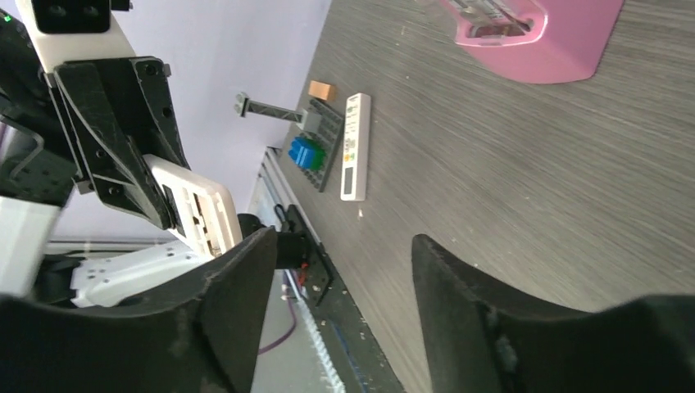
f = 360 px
Q: Still short of the white remote control located at column 358, row 108 after the jaws advance 13 centimeters straight ahead?
A: yes
Q: How much left-right adjustment before the fingers are lined up with the white remote control located at column 358, row 108 in centimetres?
A: right: 1.4
